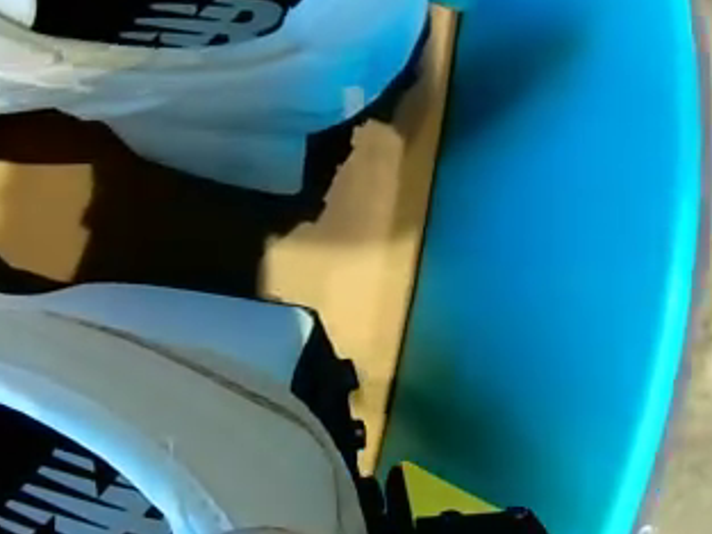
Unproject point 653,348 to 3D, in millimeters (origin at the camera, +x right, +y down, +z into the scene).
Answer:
(64, 17, 88)

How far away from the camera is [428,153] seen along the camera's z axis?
21.6 cm

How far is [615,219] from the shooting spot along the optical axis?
0.348ft

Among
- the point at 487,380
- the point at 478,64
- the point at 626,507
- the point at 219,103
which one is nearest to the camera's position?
the point at 626,507

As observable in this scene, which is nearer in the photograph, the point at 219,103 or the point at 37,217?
the point at 219,103

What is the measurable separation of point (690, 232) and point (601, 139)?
3.8cm

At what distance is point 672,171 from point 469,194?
0.098 metres

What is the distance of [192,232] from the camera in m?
0.189

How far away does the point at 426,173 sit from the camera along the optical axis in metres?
0.215

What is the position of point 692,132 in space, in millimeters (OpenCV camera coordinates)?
(77, -32, 88)

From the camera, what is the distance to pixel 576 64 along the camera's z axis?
127 mm

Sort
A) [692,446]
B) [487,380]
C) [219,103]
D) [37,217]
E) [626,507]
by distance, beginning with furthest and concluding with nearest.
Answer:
[692,446]
[37,217]
[487,380]
[219,103]
[626,507]

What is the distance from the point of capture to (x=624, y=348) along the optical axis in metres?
0.096

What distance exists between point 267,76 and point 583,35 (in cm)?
9.6

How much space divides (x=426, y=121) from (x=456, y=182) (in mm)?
38

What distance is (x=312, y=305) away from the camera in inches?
7.97

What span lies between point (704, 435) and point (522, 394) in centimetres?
191.7

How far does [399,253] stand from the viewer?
0.212 meters

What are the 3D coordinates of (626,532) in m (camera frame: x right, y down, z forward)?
(0.062, 0.061, 0.085)

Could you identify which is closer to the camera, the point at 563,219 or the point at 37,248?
the point at 563,219

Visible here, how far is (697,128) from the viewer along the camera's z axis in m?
0.089

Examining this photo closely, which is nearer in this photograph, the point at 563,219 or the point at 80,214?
the point at 563,219

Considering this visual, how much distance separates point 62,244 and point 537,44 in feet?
0.655
